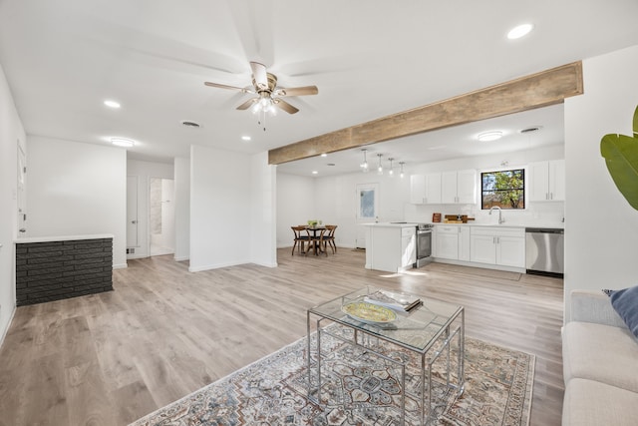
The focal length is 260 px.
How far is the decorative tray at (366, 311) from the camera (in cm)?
169.9
